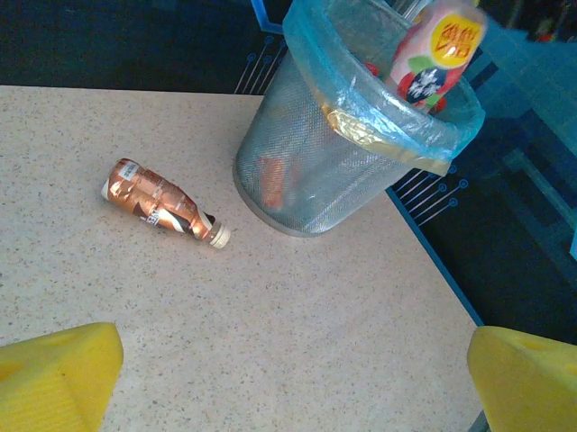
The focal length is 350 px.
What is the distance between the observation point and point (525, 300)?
64.3 cm

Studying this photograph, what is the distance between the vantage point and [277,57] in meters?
0.667

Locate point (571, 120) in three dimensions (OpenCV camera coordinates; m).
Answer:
(0.447, -0.151, 0.549)

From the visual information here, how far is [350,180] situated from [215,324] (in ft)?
0.792

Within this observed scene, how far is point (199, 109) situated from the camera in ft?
2.038

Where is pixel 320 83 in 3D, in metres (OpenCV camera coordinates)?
(0.032, -0.131, 0.348)

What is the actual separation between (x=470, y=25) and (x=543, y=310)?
0.557 m

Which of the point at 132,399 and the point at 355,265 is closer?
the point at 132,399

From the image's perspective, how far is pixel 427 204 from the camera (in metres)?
0.752

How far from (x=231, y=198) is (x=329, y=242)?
18.3 cm

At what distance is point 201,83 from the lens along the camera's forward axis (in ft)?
2.065

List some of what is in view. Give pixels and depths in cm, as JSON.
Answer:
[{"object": "pink-labelled bottle", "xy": [433, 54], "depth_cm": 31.6}]

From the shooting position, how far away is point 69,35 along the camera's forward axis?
0.448 m

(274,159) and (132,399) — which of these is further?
(274,159)

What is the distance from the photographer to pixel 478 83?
635 millimetres

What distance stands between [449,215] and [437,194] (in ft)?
0.161

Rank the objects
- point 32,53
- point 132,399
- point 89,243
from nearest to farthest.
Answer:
point 132,399, point 89,243, point 32,53

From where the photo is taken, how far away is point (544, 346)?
0.076 metres
